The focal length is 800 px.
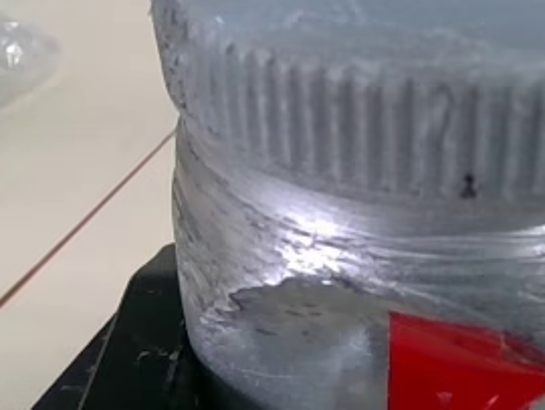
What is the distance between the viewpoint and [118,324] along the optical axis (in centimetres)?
7.3

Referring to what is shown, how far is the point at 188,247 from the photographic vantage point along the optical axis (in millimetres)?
66

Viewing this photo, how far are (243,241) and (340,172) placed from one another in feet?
0.037

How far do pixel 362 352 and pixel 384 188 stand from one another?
1.3 centimetres

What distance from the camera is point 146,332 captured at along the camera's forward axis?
7.2cm

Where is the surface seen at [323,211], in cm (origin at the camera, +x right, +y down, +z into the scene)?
(0.4, 0.0, 5.5)

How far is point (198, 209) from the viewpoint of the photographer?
0.207ft

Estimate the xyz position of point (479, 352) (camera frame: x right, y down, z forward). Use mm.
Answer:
(15, 10, 55)

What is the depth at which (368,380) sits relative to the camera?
2.30 inches

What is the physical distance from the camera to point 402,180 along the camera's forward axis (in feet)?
0.168

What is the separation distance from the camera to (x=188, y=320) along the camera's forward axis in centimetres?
7.0

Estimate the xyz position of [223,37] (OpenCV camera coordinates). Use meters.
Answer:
(-0.003, -0.011, 0.054)

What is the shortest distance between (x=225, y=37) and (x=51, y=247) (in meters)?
0.325

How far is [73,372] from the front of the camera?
7.0 centimetres

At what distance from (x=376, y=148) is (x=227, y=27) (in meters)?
0.013

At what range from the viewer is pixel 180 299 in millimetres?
75
